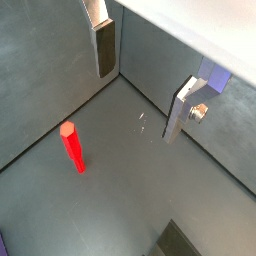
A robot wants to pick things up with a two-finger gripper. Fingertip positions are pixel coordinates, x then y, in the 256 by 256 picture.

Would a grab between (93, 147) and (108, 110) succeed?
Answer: No

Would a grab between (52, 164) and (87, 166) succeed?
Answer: No

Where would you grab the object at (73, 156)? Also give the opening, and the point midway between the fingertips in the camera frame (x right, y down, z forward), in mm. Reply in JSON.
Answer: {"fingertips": [[59, 151], [85, 136]], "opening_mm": 45, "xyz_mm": [-86, 18, 256]}

